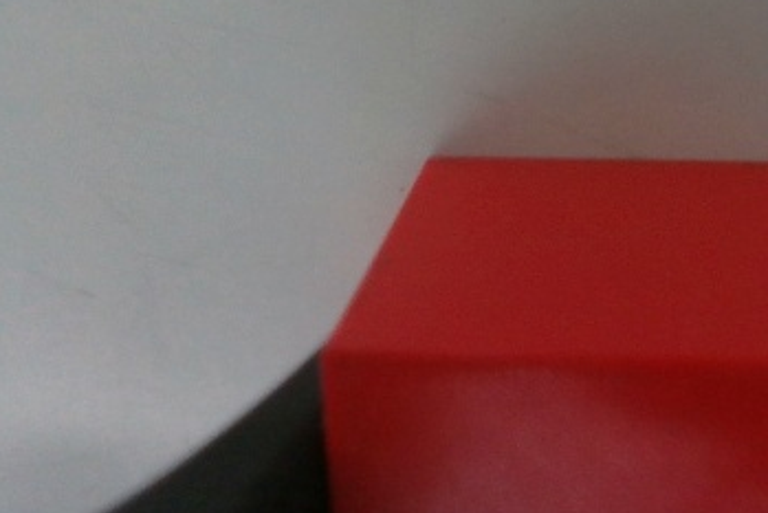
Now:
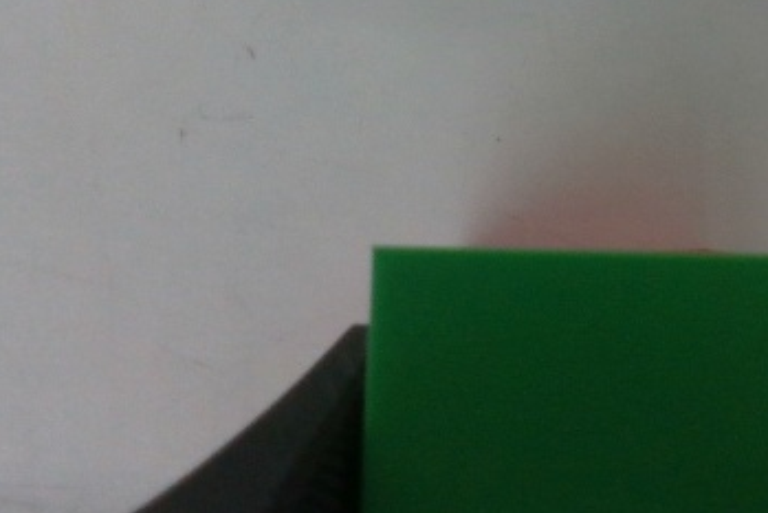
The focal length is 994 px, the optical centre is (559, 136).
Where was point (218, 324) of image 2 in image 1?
[98, 245]
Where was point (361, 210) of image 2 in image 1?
[268, 91]
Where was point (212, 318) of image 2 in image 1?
[87, 237]
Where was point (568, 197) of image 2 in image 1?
[573, 63]
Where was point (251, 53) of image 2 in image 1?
out of view
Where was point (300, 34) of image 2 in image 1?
out of view
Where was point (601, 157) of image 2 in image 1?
[623, 1]
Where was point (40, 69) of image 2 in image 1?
out of view
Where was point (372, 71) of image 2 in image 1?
out of view
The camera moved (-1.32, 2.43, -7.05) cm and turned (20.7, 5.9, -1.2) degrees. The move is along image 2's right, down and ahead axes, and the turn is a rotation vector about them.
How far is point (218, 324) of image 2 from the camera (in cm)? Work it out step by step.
Match in image 1: (98, 245)
Lens distortion: small
Without the rotation = (98, 245) rotated by (-20.7, -5.9, 1.2) degrees = (-105, 648)
Shift in y = 648 - 324 = 324 px
Pixels from centre = 648 - 136 = 512 px
Depth = (focal length × move down - pixels from centre × move ahead) / shift = (994 × 2.43 - 512 × (-7.05)) / 324 = (2415.42 - (-3609.6)) / 324 = 6025.02 / 324 = 18.6 cm
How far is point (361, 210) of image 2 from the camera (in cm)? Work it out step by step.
Match in image 1: (268, 91)
Lens distortion: small
Without the rotation = (268, 91) rotated by (-20.7, -5.9, 1.2) degrees = (131, 459)
Shift in y = 459 - 210 = 249 px
Pixels from centre = 459 - 136 = 323 px
Depth = (focal length × move down - pixels from centre × move ahead) / shift = (994 × 2.43 - 323 × (-7.05)) / 249 = (2415.42 - (-2277.15)) / 249 = 4692.57 / 249 = 18.8 cm
